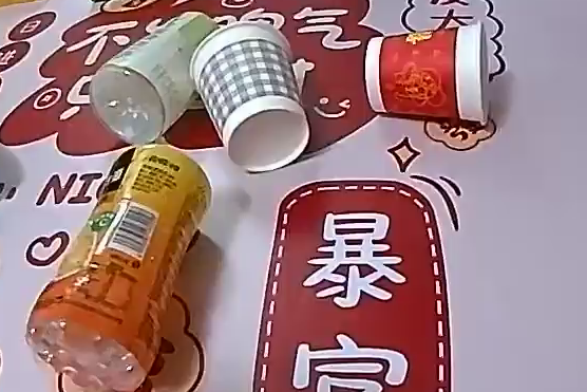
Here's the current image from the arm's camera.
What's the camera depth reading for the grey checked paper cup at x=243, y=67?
about 39.0 cm

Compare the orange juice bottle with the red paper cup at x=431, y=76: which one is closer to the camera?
the orange juice bottle

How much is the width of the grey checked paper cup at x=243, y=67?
about 6.0 cm

